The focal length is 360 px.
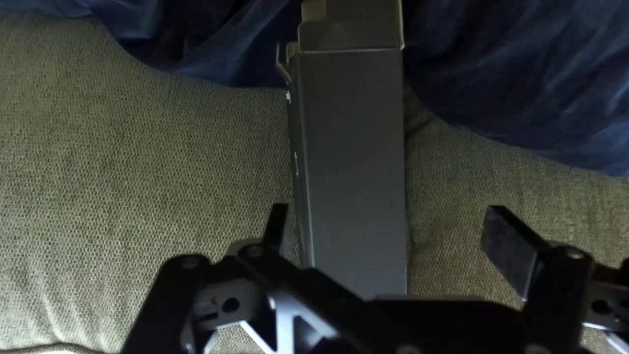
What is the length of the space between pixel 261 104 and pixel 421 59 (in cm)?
15.1

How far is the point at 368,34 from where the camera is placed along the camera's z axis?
0.690ft

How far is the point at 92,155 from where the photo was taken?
0.312 m

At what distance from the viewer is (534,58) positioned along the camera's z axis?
257mm

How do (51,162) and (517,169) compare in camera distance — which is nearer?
(51,162)

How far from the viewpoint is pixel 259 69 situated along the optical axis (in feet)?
1.041

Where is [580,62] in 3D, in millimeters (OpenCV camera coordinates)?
(183, -80, 251)

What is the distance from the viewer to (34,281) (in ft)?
1.001

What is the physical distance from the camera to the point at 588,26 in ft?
0.783

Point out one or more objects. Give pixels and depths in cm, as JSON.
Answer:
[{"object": "long black box", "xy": [354, 162], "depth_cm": 23.0}, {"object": "sofa", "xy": [172, 187], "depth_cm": 31.5}]

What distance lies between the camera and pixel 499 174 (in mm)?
355

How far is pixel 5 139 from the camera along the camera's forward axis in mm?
312

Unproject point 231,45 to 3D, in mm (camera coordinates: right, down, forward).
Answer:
(-66, -103, 279)

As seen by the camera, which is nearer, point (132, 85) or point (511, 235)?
point (511, 235)

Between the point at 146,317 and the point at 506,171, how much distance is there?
1.160 ft

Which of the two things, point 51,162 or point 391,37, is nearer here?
point 391,37

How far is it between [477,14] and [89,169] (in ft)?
1.090

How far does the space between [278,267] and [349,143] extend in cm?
13.5
